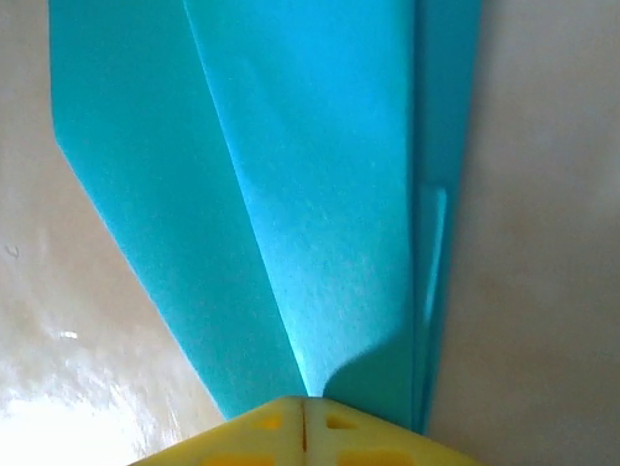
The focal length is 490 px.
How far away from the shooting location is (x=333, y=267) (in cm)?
8.3

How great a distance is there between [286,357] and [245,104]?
0.05 meters

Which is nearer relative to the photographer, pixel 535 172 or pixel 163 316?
pixel 535 172

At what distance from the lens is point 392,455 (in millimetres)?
70

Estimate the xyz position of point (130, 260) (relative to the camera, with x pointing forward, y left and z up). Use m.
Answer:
(0.113, 0.042, -0.007)

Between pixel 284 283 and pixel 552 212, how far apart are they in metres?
0.05

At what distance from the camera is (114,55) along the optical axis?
0.10 meters

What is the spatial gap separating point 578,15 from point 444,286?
0.04 metres

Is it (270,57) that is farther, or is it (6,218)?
(6,218)

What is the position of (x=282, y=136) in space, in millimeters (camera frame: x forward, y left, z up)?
(81, 5, 16)

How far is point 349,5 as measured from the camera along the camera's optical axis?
0.233 feet

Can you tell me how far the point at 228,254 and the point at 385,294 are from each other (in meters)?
0.03

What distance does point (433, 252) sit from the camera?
7.5 centimetres

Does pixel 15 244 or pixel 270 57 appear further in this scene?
pixel 15 244

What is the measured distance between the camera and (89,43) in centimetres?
10.2

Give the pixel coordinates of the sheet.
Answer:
(311, 160)

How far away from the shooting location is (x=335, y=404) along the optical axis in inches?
3.36

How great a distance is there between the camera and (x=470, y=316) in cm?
7.6
